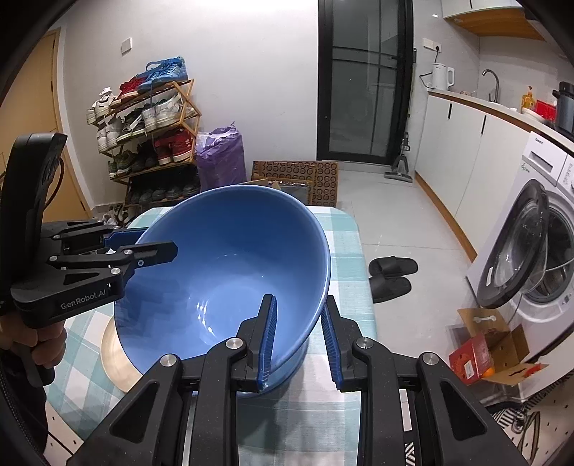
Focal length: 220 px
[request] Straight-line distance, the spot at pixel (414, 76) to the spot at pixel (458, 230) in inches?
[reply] 50.3
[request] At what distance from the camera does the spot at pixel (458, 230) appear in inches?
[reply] 45.3
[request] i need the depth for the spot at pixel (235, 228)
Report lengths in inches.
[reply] 8.1
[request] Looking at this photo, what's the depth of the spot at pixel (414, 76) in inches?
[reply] 46.1
